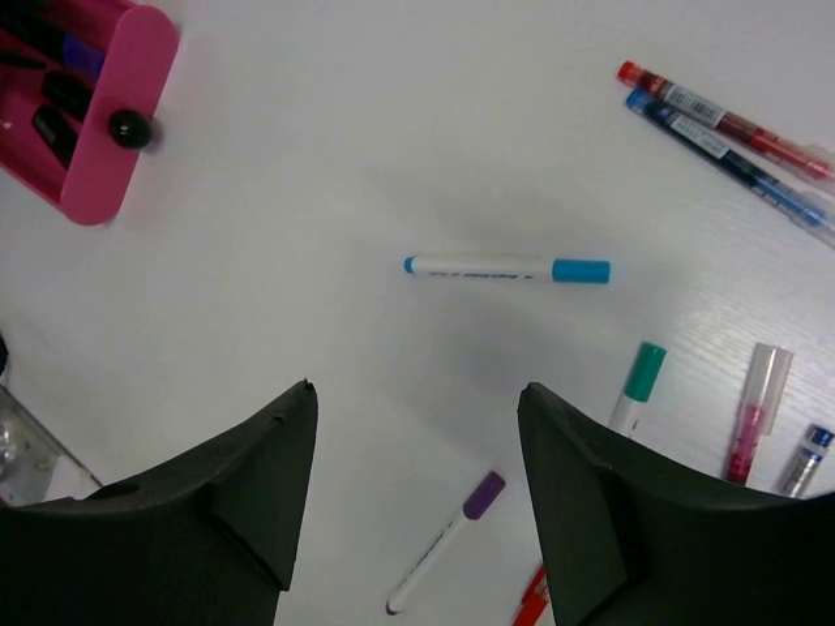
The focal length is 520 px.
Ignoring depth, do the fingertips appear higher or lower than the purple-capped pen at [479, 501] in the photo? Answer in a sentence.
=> The fingertips are higher in the photo.
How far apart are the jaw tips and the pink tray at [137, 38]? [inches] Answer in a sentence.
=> The distance from the fingertips to the pink tray at [137, 38] is 15.2 inches.
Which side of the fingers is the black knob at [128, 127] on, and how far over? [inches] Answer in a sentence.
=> The left-right offset of the black knob at [128, 127] with respect to the end effector is 8.7 inches to the left.
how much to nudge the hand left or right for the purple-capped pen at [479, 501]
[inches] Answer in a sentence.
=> The left/right gap between the gripper fingers and the purple-capped pen at [479, 501] measures 1.4 inches to the right.
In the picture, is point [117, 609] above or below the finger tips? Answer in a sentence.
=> In the picture, point [117, 609] is below the finger tips.
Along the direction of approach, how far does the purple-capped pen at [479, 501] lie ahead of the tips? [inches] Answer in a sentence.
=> Depth-wise, along the approach, the purple-capped pen at [479, 501] lies in front of the fingers by 1.5 inches.
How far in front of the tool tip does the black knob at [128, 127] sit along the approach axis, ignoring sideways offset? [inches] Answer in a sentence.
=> Looking down the gripper's axis, the fingertips are behind the black knob at [128, 127] by 11.2 inches.
